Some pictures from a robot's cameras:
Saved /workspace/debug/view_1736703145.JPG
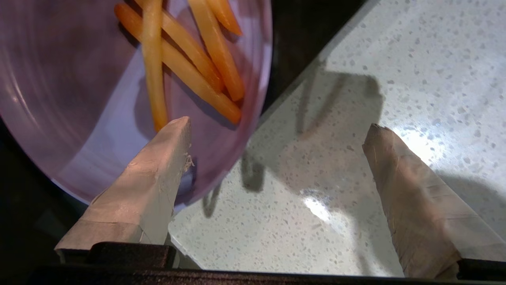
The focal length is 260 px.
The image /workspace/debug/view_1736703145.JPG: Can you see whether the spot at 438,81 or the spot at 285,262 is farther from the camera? spot at 285,262
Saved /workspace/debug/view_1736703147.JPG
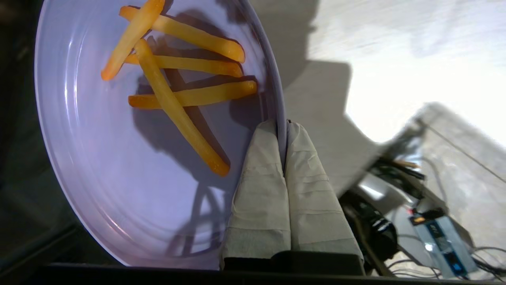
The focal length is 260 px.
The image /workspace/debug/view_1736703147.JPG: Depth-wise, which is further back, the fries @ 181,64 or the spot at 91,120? spot at 91,120
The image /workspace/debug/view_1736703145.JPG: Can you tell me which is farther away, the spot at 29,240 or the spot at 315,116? spot at 29,240
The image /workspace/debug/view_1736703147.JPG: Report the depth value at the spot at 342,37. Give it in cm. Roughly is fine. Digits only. 21
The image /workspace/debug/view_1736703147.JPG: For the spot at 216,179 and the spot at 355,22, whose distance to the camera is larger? spot at 355,22
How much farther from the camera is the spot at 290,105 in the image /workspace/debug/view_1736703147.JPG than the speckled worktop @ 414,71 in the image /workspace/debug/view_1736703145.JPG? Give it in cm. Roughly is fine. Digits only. 8
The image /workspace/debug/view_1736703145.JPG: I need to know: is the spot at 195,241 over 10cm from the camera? Yes
